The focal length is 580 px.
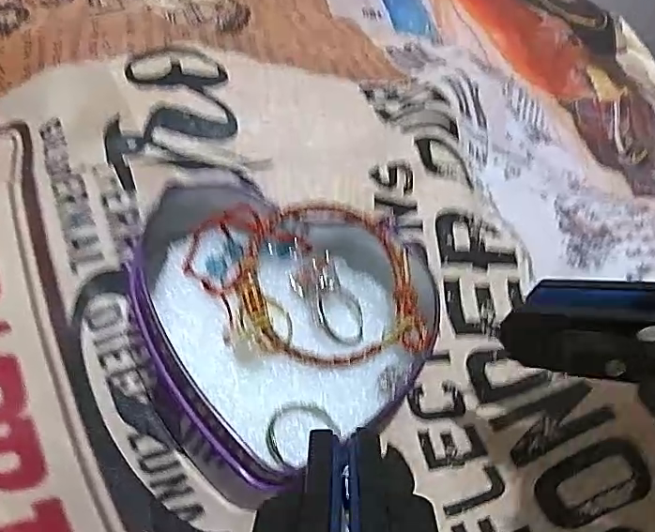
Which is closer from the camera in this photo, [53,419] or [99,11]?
[53,419]

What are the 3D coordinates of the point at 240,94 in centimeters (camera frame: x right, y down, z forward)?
(-4.6, -9.0, 29.2)

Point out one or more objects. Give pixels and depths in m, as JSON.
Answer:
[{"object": "purple heart-shaped box", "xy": [195, 372], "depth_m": 0.165}]

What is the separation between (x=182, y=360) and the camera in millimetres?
165

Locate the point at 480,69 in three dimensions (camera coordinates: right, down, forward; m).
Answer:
(0.108, -0.141, 0.386)

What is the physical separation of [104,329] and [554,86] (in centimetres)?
49.7

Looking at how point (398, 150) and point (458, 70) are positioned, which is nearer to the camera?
point (398, 150)

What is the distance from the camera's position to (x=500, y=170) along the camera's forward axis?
326 mm

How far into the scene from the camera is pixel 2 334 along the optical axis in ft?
0.554

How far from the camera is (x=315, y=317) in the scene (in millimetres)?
190

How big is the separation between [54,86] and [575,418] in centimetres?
31.0

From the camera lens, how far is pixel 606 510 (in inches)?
6.10

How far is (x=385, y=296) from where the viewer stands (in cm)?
20.3

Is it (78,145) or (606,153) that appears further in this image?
(606,153)

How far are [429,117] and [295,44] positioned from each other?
0.151 meters

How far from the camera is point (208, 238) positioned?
0.190 m

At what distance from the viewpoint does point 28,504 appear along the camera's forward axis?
13.4 cm

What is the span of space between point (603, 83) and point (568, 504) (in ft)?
1.612
